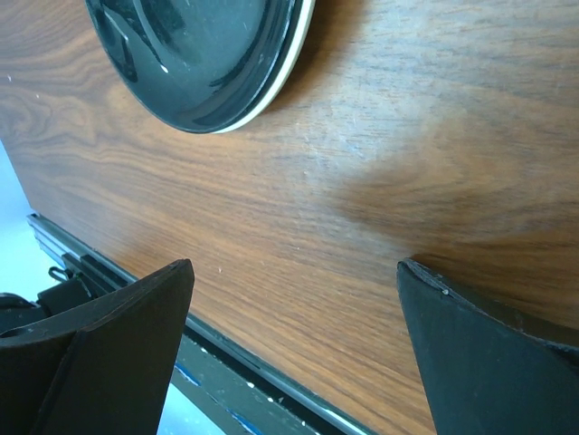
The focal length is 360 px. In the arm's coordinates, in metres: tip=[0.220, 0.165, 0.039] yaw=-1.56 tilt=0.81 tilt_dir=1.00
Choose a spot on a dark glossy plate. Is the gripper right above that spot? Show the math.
Dark glossy plate: pixel (205, 63)
Where the gripper would land: (336, 239)
Error right in the image ≈ -0.055 m
Error up in the image ≈ 0.077 m
Image right, in the arm's axes = (cos(yaw), sin(yaw)) = (cos(-1.56), sin(-1.56)) = (0.011, -1.000)
Image up, in the arm's axes = (-sin(yaw), cos(yaw)) = (1.000, 0.011)
Move = error right × image right + error up × image up = -0.055 × (0.011, -1.000) + 0.077 × (1.000, 0.011) = (0.076, 0.056) m
New position = tip + move = (0.220, 0.165) + (0.076, 0.056) = (0.296, 0.221) m
Distance to move = √(0.076² + 0.056²) = 0.094 m
Lined up (within 0.02 m)? 0.094 ≥ 0.02, so no
